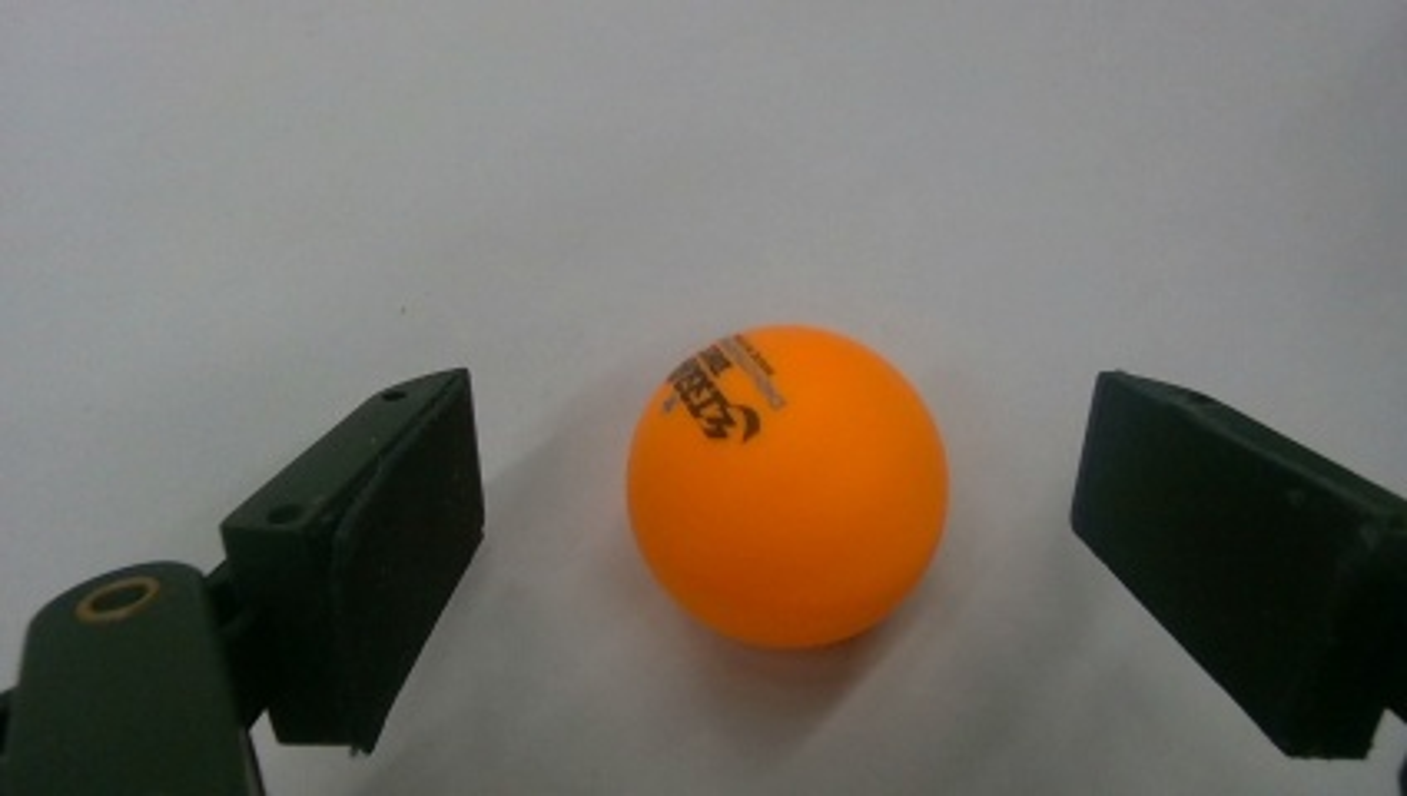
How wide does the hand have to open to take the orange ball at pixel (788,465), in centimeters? Somewhere near 3.7 centimeters.
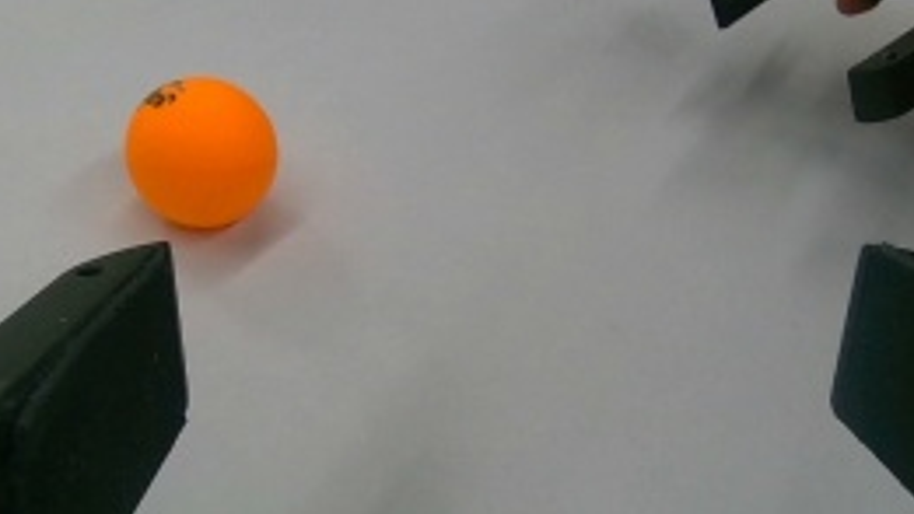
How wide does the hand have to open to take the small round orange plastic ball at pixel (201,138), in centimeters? Somewhere near 3.7 centimeters.
